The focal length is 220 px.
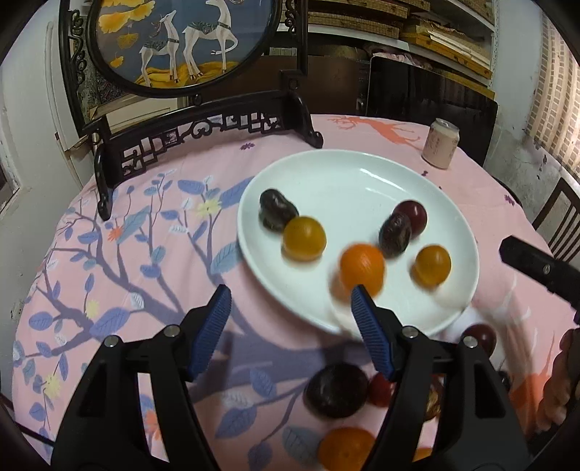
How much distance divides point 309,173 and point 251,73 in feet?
2.914

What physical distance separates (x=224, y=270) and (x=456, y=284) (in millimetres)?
222

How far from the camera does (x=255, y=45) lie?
270 mm

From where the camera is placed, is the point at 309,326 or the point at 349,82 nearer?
the point at 309,326

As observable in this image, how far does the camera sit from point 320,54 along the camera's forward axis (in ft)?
2.798

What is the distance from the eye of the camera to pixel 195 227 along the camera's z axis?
0.230 m

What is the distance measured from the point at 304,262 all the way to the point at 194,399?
0.150 meters

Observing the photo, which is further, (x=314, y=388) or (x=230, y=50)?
(x=230, y=50)

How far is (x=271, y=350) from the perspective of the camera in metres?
0.148

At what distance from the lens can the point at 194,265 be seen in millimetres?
198

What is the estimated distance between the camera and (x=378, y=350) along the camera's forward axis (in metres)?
0.075

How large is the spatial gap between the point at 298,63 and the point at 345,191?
0.869 feet

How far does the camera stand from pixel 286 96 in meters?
0.357

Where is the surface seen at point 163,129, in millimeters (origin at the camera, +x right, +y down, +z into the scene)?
(-199, -159, 287)

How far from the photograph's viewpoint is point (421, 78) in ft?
2.544

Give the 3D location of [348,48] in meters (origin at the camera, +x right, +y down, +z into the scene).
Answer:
(0.297, -0.920, 0.823)

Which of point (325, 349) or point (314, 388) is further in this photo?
point (325, 349)
